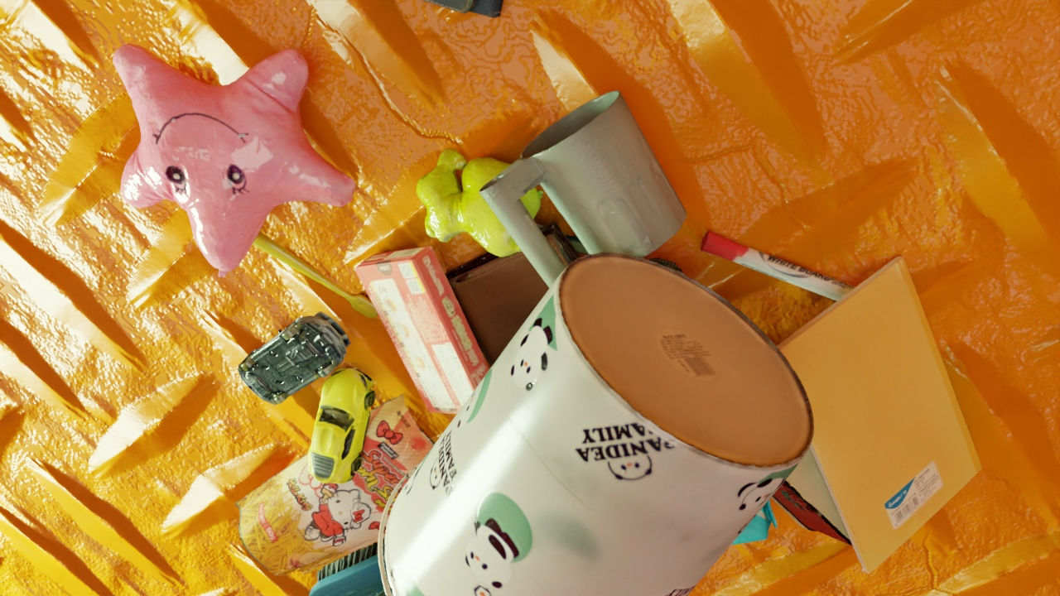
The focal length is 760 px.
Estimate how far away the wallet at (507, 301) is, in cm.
62.6
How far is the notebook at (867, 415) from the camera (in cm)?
59.1
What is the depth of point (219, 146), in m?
0.55
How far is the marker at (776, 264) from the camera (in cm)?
59.9
